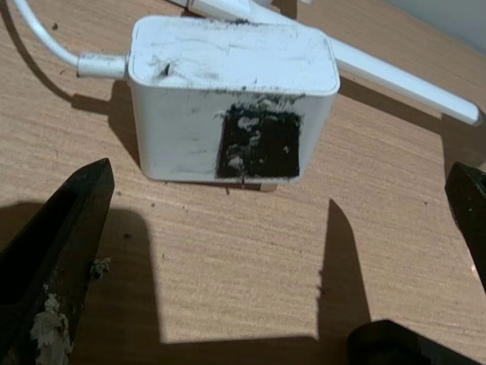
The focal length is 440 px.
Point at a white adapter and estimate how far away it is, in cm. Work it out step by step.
Pixel: (233, 80)
Opposite edges: (132, 96), (330, 108)
Size in the image = √((330 - 132)² + (108 - 96)²) = 198 px
Real size ≈ 5.3 cm
Distance from the camera = focal length · real size / size in the image = 440 · 5.3 / 198 = 11.8 cm
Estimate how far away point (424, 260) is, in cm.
19.2
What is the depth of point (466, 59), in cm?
35.6
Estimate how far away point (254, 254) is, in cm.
15.4
